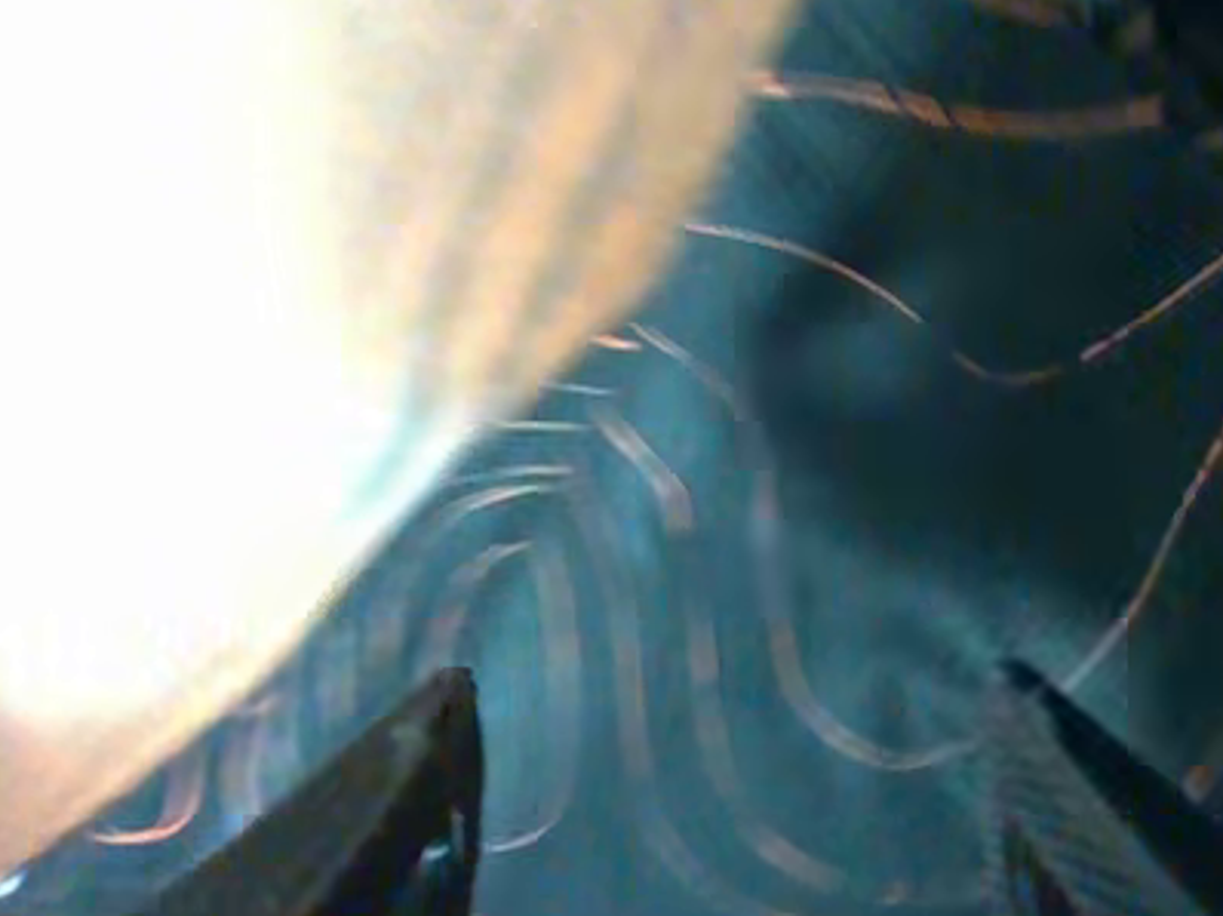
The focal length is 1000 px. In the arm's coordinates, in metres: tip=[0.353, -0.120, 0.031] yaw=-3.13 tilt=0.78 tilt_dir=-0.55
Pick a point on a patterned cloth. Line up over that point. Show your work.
Patterned cloth: pixel (981, 447)
Where the gripper would land: (944, 639)
Offset right in the image ≈ 0.005 m
Offset up in the image ≈ 0.025 m
Image right, in the arm's axes = (cos(yaw), sin(yaw)) = (cos(-3.13), sin(-3.13)) = (-1.000, -0.012)
Image up, in the arm's axes = (-sin(yaw), cos(yaw)) = (0.012, -1.000)
Move = offset right × image right + offset up × image up = 0.005 × (-1.000, -0.012) + 0.025 × (0.012, -1.000) = (-0.005, -0.025) m
Goal = tip + move = (0.353, -0.120) + (-0.005, -0.025) = (0.348, -0.145) m
Length of the move = √((-0.005)² + (-0.025)²) = 0.025 m
Already lined up (within 0.02 m)? 0.025 ≥ 0.02, so no
